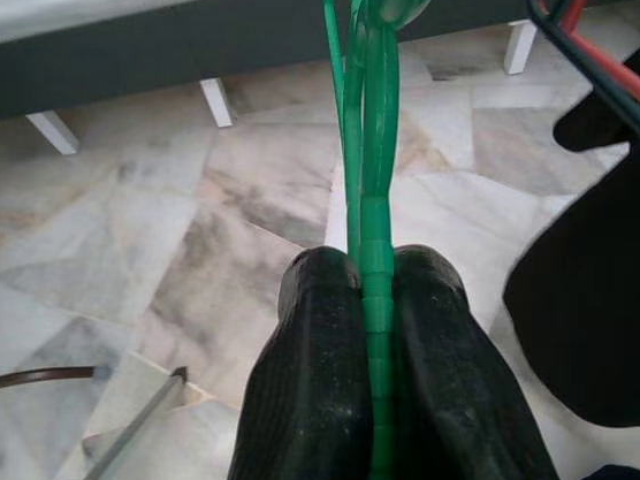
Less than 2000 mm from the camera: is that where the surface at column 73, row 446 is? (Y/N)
Y
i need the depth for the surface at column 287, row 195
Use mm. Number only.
1034
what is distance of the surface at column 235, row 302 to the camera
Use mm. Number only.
929
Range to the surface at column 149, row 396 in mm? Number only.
862
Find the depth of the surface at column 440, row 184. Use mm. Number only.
1006
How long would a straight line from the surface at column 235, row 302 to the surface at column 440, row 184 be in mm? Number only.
494
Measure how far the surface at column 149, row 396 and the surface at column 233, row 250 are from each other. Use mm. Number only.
317
